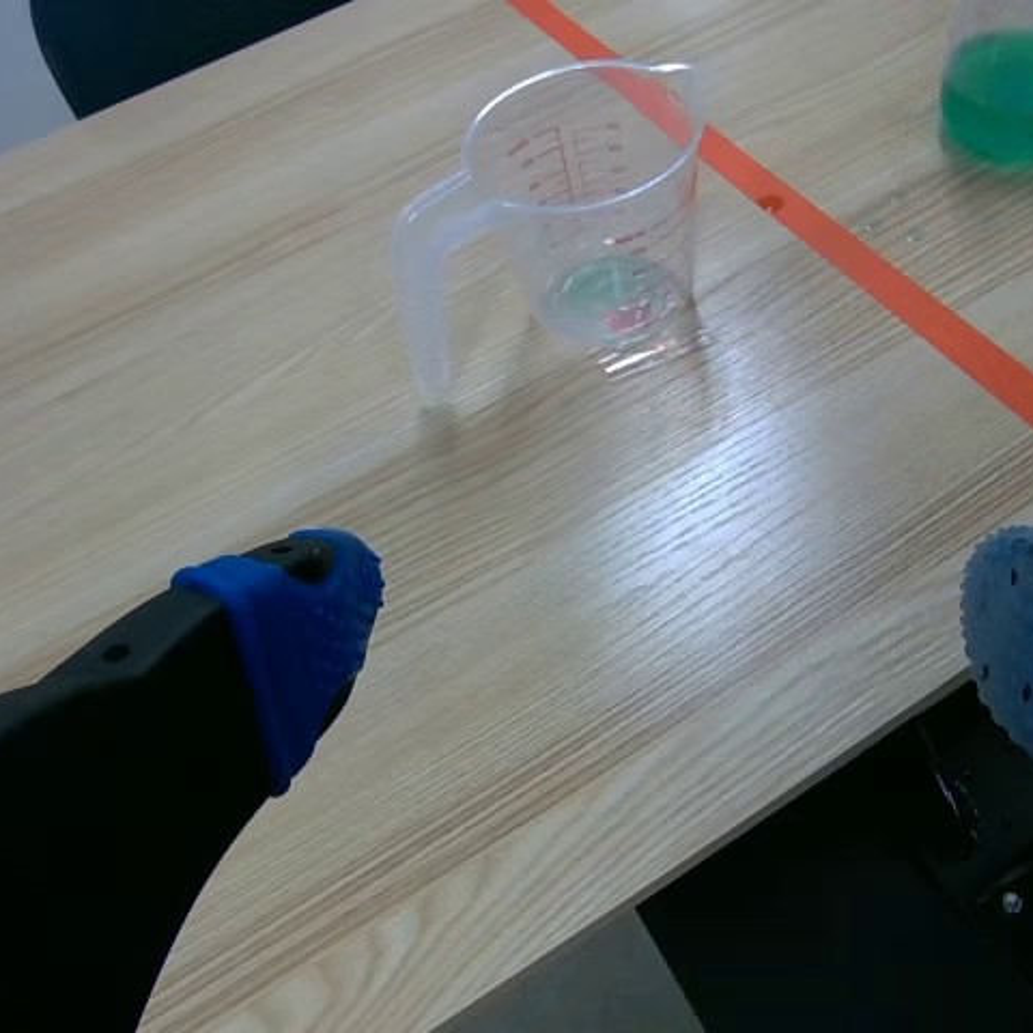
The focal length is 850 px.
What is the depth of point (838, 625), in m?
0.291
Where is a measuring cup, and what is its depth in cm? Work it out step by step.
Pixel: (582, 160)
Opposite edges: (517, 84), (589, 347)
Apparent size = √((589 − 517)² + (347 − 84)²) = 273 px
Real size ≈ 11.0 cm
Depth = focal length × real size ÷ apparent size = 850 × 11.0 ÷ 273 = 34.2 cm
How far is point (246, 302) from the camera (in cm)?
42.7
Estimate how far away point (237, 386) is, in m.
0.396
